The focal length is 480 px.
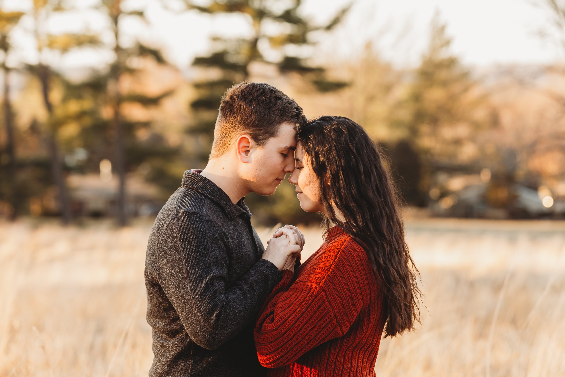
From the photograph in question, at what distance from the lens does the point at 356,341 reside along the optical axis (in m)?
1.84

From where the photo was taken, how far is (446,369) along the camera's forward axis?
374 cm

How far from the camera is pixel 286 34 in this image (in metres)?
16.4

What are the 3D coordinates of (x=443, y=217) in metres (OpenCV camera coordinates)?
(9.99, 1.79, 29.58)

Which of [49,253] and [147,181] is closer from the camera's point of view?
[49,253]

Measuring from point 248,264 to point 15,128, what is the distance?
2611 cm

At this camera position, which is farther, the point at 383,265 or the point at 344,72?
the point at 344,72

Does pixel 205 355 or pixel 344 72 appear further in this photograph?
pixel 344 72

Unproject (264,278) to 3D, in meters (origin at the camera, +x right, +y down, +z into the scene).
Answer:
(-0.07, 0.34, 1.82)

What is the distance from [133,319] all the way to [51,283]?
12.9ft

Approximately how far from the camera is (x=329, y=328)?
5.65ft

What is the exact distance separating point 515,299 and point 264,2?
13.3m

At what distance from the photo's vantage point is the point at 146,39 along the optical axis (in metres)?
17.2

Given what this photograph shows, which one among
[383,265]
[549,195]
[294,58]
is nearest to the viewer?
[383,265]

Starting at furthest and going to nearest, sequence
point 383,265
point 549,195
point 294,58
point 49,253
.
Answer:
point 549,195
point 294,58
point 49,253
point 383,265

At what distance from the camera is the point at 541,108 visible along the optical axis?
73.3 ft

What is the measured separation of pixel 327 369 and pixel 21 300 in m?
4.83

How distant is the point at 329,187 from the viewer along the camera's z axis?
1951 mm

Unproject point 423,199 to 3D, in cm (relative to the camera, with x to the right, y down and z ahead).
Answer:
(876, 70, 2964)

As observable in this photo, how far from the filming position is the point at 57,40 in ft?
53.8

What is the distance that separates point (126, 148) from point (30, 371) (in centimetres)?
1712

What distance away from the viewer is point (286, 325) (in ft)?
5.58

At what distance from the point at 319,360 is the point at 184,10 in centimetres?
1648
